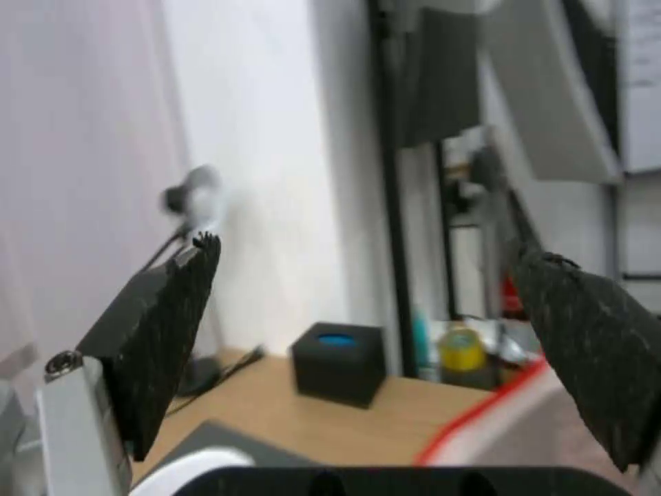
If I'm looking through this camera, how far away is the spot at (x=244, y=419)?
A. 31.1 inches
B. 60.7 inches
A
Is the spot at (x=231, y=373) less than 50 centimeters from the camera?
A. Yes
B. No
B
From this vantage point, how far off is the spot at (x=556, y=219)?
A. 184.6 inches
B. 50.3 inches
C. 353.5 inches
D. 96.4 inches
D
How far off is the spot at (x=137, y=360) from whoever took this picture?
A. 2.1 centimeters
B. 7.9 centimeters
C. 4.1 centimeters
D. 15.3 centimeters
B
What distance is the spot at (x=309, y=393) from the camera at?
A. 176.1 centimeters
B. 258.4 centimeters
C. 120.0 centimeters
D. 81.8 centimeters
D
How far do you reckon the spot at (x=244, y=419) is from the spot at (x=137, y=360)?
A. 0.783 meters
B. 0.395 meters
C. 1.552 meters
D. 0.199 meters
A
